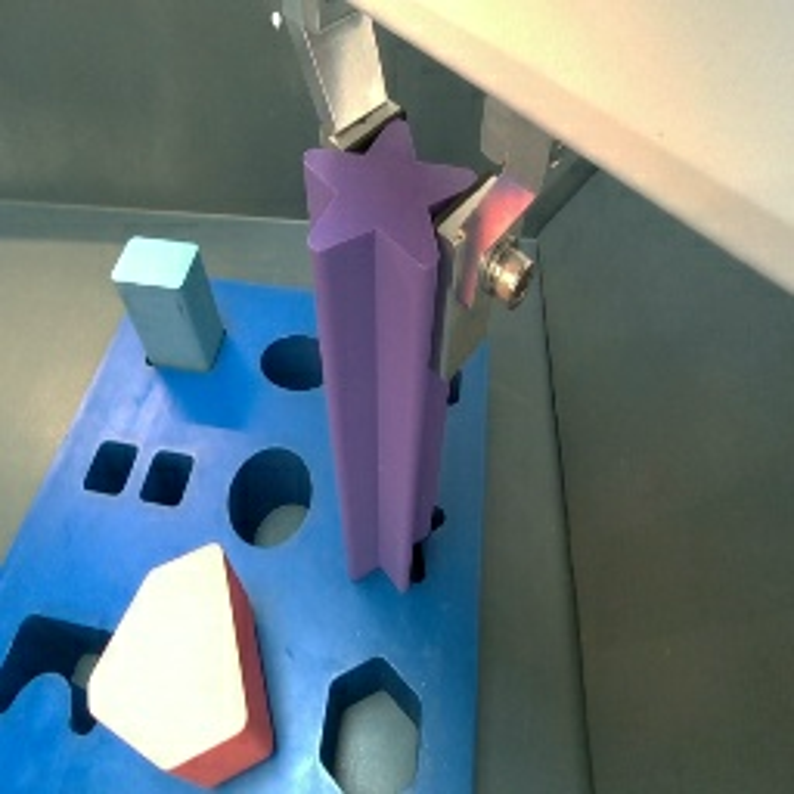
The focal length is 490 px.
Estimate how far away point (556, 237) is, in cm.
37.9
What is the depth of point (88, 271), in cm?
39.6
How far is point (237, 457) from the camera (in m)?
0.257
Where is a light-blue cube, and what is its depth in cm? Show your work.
Position in the image: (162, 302)
Edge pixels: (131, 316), (208, 291)
Size in pixels = √((208 - 131)² + (316 - 291)²) = 81 px
Actual size ≈ 4.1 cm
Distance = focal length · actual size / size in pixels = 490 · 4.1 / 81 = 24.8 cm
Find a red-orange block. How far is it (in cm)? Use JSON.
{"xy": [187, 659], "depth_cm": 16.3}
